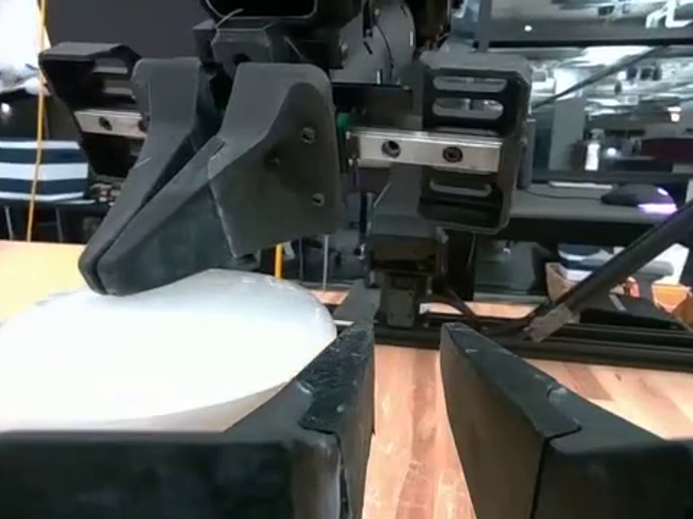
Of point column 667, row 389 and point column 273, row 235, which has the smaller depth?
Point column 273, row 235.
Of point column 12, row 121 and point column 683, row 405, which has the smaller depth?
Point column 683, row 405.
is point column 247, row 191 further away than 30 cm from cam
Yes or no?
No.
